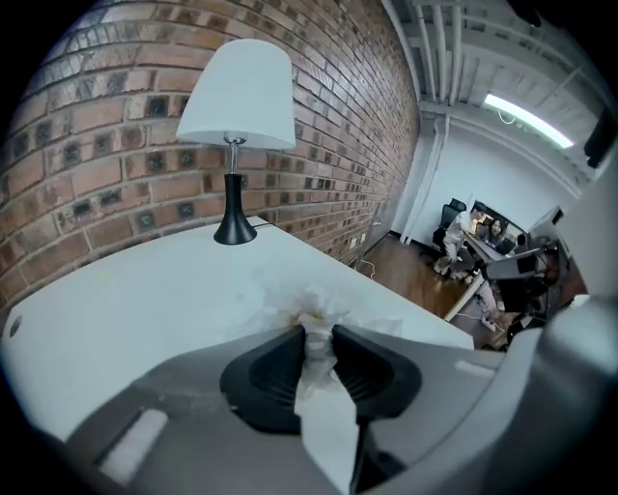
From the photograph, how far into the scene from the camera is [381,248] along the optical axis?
2.262 meters

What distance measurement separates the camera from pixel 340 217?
908 mm

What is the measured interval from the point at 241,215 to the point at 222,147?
192 mm

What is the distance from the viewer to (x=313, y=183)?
58.7cm

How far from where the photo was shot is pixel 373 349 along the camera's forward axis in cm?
6.1

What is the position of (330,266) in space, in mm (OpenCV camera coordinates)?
(33, 27, 273)

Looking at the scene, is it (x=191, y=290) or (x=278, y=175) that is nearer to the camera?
(x=191, y=290)

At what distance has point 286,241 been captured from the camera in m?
0.330

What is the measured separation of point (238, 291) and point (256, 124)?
0.228m

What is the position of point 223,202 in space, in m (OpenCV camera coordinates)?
(-0.246, -0.136, 0.353)

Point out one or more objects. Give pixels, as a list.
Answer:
- white table (116, 300)
- lamp (236, 105)

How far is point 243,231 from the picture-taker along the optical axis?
0.295 m

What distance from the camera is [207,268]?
20.7 cm

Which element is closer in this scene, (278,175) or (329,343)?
(329,343)

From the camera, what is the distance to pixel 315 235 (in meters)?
0.780

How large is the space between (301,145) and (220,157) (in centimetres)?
28.7

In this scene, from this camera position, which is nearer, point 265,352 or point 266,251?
point 265,352

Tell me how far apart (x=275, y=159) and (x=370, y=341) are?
1.658ft
